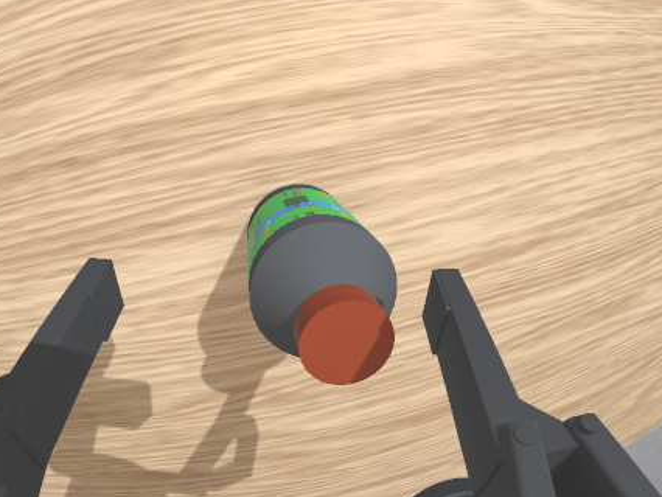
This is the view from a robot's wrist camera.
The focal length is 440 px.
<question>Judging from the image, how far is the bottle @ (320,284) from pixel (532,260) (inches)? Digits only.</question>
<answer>8.1</answer>
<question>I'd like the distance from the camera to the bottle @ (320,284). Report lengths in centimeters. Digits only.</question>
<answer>14.4</answer>
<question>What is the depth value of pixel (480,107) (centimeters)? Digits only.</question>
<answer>25.2</answer>
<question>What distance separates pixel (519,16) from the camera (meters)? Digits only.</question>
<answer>0.239</answer>
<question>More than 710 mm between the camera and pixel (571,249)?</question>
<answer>No.</answer>
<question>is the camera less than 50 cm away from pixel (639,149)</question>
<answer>Yes.</answer>
